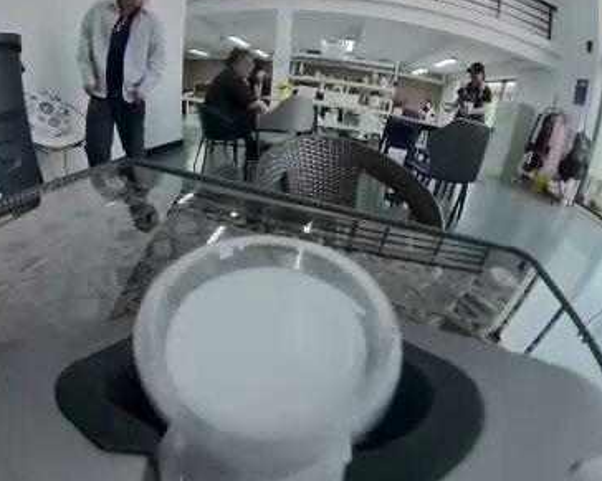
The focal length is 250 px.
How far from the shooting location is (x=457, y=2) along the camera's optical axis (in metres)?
2.74

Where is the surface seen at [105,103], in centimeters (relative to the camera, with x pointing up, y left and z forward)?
(76.3, 113.6, 103.3)

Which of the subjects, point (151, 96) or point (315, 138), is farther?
point (151, 96)

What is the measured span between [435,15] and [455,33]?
451mm

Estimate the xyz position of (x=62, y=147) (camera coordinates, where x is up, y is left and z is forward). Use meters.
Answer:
(0.462, 1.324, 0.947)

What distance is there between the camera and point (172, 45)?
195.0 cm

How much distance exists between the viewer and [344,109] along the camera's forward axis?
3945 mm

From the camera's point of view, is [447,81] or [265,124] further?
[447,81]

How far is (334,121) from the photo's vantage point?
3840 mm

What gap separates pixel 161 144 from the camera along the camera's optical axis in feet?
7.74

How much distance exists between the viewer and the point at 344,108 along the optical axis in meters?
3.84

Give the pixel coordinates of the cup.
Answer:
(265, 351)

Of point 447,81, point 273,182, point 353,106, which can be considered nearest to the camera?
point 273,182

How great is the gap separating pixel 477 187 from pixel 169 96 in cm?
396.7

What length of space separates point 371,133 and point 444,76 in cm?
429.5

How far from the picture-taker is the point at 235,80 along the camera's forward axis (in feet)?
5.09

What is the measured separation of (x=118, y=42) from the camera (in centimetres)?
83.8

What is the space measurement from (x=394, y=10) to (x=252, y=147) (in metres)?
3.36
